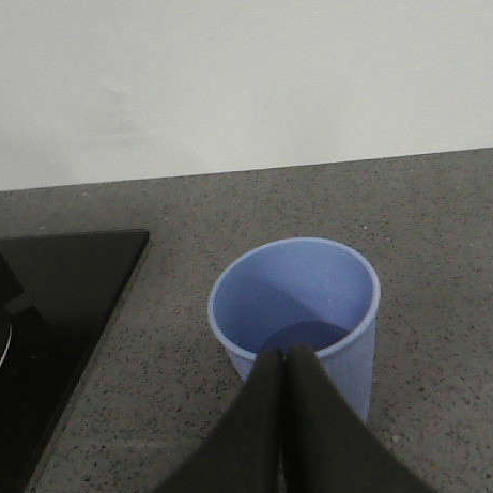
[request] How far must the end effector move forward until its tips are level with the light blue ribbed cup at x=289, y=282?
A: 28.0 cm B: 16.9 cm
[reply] B
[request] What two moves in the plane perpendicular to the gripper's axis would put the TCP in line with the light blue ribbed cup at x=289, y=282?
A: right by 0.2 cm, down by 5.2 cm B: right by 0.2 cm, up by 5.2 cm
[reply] A
